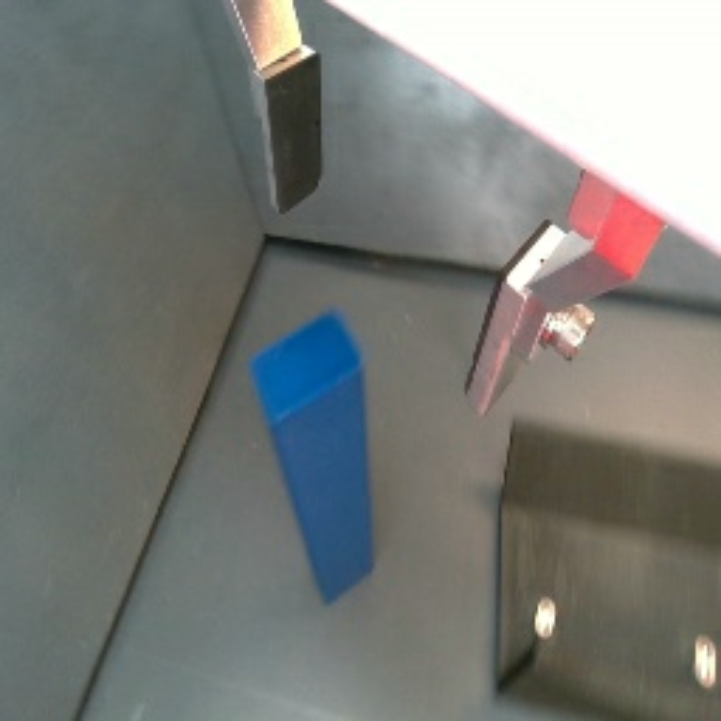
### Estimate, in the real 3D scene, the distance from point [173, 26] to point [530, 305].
369 millimetres

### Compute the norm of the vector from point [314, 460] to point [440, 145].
261 millimetres

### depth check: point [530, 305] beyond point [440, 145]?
no

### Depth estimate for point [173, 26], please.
355 millimetres

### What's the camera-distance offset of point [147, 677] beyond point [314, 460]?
84 millimetres

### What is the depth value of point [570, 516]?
255 millimetres

